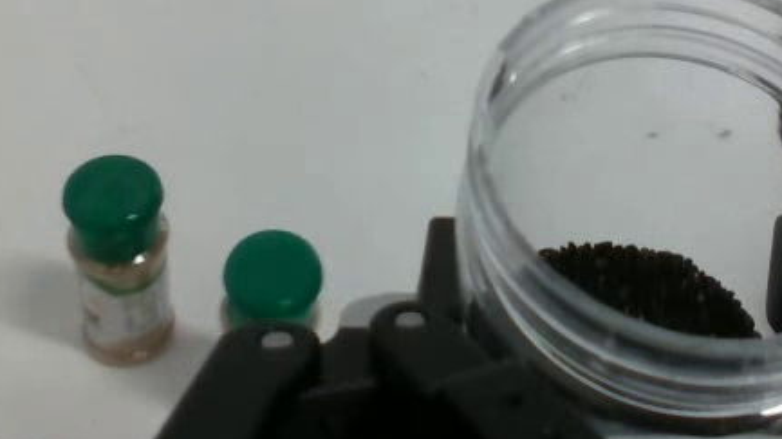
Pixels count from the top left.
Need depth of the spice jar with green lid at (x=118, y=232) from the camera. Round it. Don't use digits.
forty-one centimetres

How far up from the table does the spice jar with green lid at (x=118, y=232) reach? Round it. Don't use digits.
ten centimetres

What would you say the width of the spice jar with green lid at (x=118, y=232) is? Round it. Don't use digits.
three centimetres

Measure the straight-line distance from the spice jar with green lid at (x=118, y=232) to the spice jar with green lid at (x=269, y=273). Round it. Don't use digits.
six centimetres

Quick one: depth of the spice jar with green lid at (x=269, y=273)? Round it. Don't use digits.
forty centimetres

